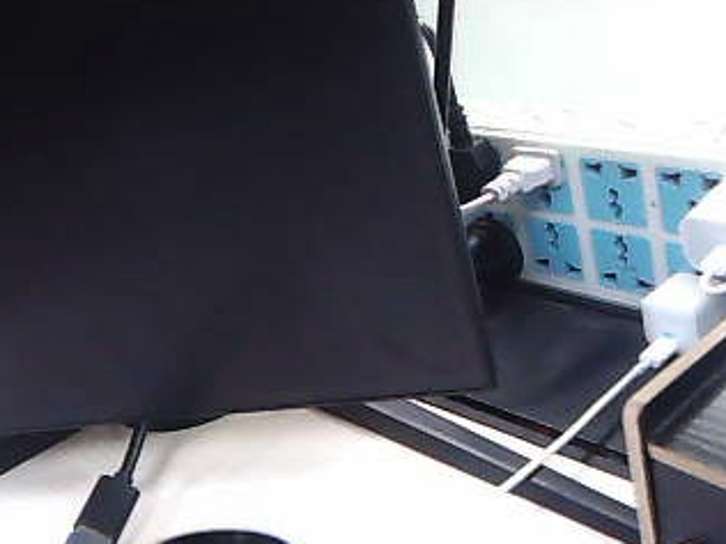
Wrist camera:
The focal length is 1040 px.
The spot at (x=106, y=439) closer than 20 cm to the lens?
No.
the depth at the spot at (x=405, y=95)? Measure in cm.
35.4 cm.
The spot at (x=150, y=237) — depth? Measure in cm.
40.4 cm.
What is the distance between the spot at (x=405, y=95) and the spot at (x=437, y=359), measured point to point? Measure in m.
0.111 m.
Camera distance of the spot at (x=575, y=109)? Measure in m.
0.532 m.
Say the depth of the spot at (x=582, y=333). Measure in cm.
51.8 cm.
